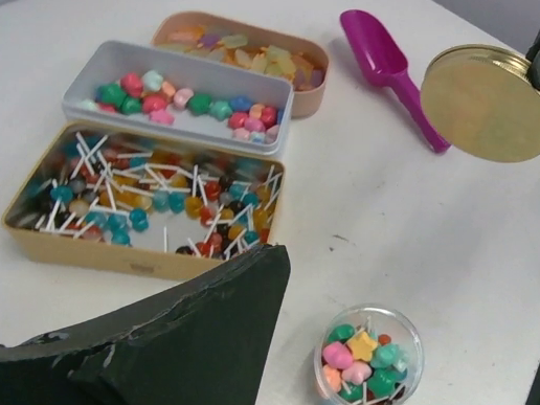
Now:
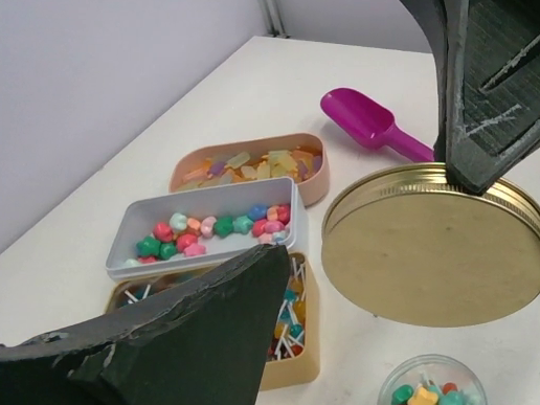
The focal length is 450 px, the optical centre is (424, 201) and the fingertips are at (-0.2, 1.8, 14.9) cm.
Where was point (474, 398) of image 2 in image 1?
[407, 356]
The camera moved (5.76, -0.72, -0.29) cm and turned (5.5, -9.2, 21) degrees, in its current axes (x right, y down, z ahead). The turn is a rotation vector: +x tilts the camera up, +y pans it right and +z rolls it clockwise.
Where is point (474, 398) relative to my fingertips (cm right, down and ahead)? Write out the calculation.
Match in image 1: (407, 356)
Lens distortion: small
With the camera's turn undone = (407, 356) rotated by (-5.5, 9.2, -21) degrees = (547, 390)
Shift in x = 547 − 474 = 73 px
Pixels from centre = 547 − 424 = 123 px
Depth = (focal length × move right − pixels from centre × move ahead) ÷ shift = (450 × 5.76 − 123 × (-0.29)) ÷ 73 = (2592 − (-35.67)) ÷ 73 = 2627.67 ÷ 73 = 36.0 cm
Right of the camera = (x − centre x) × depth ÷ focal length = (474 − 424) × 36.0 ÷ 450 = 4.0 cm
Down from the camera = (y − centre y) × depth ÷ focal length = (398 − 201) × 36.0 ÷ 450 = 15.8 cm
From the fingertips = (right, down, depth) − fingertips = (4.0, 15.8, 36.0) − (-0.2, 1.8, 14.9) = (4.2, 14.0, 21.1) cm
Between the fingers? no
